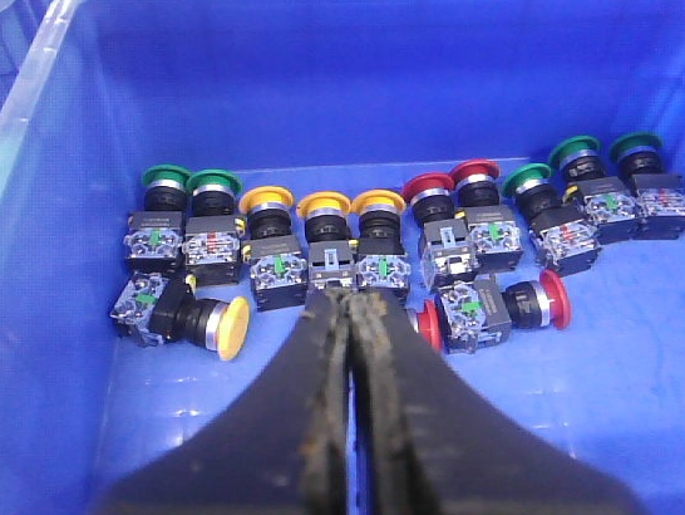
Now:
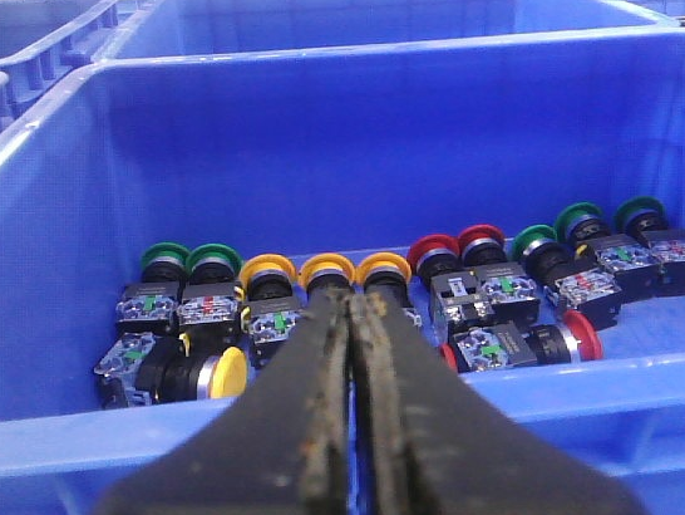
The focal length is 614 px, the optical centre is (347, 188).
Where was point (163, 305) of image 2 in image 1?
[168, 240]
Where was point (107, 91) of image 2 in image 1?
[96, 21]
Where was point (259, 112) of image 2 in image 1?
[258, 42]
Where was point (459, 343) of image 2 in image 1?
[443, 297]
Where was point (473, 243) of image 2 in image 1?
[468, 179]
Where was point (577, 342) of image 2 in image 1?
[550, 301]
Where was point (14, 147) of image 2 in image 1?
[11, 154]
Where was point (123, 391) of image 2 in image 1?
[138, 331]
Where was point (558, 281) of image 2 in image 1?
[543, 232]
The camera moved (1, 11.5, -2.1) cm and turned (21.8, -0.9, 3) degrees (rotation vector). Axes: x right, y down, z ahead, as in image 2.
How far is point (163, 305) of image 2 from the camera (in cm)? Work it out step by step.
In image 1: (168, 240)
Lens distortion: small
Without the rotation = (168, 240) rotated by (-21.8, 0.9, -3) degrees = (168, 506)
Shift in y = 506 − 305 = 201 px
Pixels from centre = 506 − 188 = 318 px
Depth = (focal length × move down − pixels from centre × move ahead) / shift = (614 × 11.5 − 318 × (-2.1)) / 201 = (7061 − (-667.8)) / 201 = 7728.8 / 201 = 38.5 cm
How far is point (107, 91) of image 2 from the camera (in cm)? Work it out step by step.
In image 1: (96, 21)
Lens distortion: small
Without the rotation = (96, 21) rotated by (-21.8, 0.9, -3) degrees = (111, 272)
Shift in y = 272 − 91 = 181 px
Pixels from centre = 272 − 188 = 84 px
Depth = (focal length × move down − pixels from centre × move ahead) / shift = (614 × 11.5 − 84 × (-2.1)) / 181 = (7061 − (-176.4)) / 181 = 7237.4 / 181 = 40.0 cm
